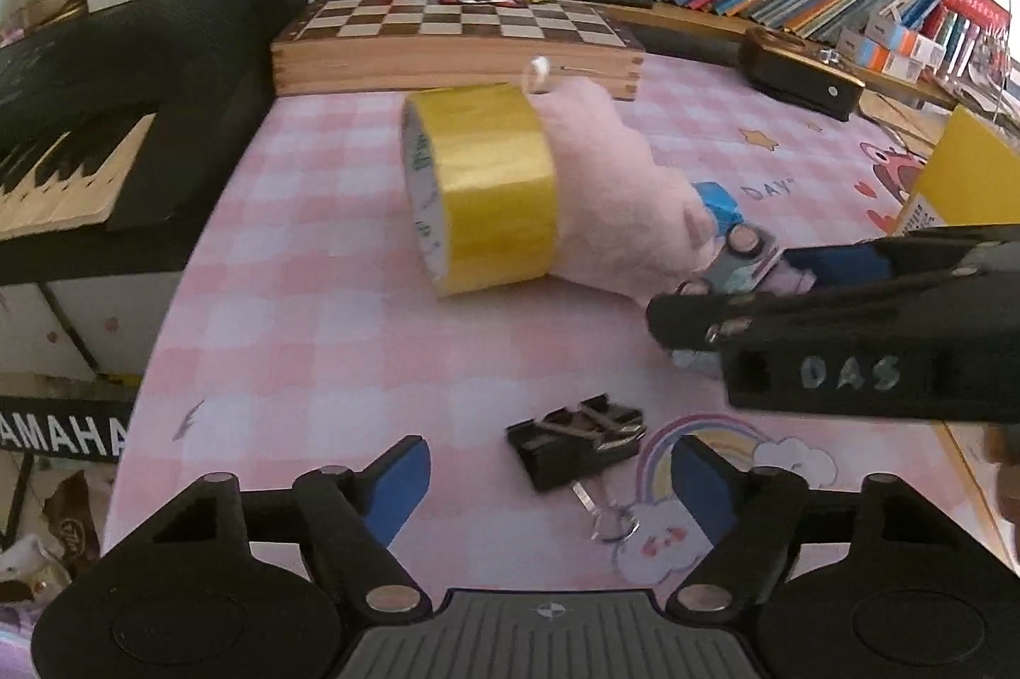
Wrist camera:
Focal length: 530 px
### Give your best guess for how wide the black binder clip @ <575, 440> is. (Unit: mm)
26 millimetres

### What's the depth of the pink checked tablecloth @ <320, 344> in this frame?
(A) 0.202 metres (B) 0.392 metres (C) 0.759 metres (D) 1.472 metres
(A) 0.202 metres

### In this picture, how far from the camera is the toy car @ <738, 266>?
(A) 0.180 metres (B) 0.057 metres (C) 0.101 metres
(A) 0.180 metres

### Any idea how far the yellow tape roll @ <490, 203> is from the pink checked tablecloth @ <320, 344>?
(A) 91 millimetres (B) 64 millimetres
(A) 91 millimetres

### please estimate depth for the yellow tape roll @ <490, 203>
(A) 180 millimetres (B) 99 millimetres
(A) 180 millimetres

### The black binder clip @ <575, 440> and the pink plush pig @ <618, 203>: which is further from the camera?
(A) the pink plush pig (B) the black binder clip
(A) the pink plush pig

